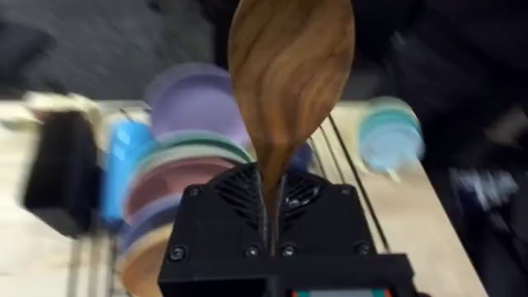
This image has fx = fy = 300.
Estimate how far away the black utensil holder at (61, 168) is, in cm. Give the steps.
Physical span ≈ 15.6 cm
Edges: (53, 228), (81, 114)
Span in the image = √((81 − 53)² + (228 − 114)²) = 117 px
Depth = focal length × physical span ÷ span in the image = 300 × 15.6 ÷ 117 = 40.0 cm
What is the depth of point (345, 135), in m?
0.653
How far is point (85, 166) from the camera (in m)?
0.421
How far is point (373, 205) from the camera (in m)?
0.571
